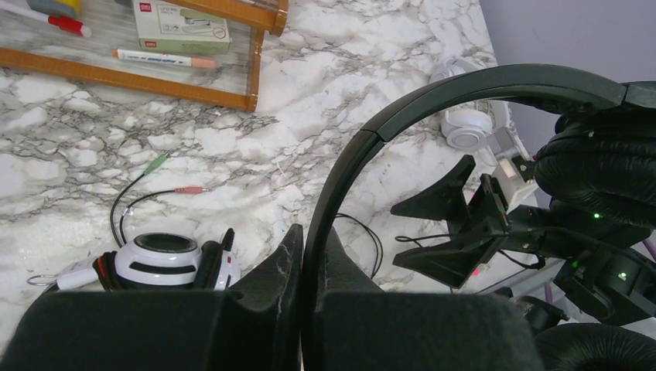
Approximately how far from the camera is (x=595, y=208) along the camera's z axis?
0.12 metres

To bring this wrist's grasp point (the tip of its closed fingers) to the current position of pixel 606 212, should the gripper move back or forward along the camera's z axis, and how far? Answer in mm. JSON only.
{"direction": "back", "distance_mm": 27}

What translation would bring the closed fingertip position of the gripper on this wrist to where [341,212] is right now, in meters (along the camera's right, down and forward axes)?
(0.024, 0.019, 0.395)

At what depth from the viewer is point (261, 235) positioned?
486 millimetres

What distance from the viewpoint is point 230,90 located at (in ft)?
1.62

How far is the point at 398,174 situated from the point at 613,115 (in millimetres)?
494

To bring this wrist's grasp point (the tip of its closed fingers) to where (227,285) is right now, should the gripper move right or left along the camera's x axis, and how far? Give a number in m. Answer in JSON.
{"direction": "left", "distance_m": 0.107}

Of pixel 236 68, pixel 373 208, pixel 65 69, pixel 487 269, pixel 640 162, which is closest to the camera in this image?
pixel 640 162

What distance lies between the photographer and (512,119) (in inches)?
30.95

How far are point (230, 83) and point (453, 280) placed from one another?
407mm

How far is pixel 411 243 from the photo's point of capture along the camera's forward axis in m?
0.59

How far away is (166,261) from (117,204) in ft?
0.43

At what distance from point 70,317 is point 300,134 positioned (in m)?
0.51

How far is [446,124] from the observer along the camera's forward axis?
0.63m

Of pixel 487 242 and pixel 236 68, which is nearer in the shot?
pixel 487 242

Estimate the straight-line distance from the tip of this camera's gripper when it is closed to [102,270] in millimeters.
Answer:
301

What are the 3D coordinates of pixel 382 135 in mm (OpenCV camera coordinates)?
(15, -16, 98)

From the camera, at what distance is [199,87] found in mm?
458

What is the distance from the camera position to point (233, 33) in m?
0.51

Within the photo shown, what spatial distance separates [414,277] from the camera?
1.920ft

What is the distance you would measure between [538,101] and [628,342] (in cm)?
11.7

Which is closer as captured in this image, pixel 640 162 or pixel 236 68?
pixel 640 162

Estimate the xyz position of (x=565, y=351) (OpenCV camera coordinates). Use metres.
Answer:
(0.106, 0.073, 0.149)

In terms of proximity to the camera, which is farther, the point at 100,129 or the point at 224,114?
the point at 224,114

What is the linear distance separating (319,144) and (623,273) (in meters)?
0.41

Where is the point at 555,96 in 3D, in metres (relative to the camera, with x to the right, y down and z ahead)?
(0.070, -0.029, 0.103)

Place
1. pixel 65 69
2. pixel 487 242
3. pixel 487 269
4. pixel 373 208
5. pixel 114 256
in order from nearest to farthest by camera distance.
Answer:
1. pixel 487 242
2. pixel 114 256
3. pixel 65 69
4. pixel 373 208
5. pixel 487 269
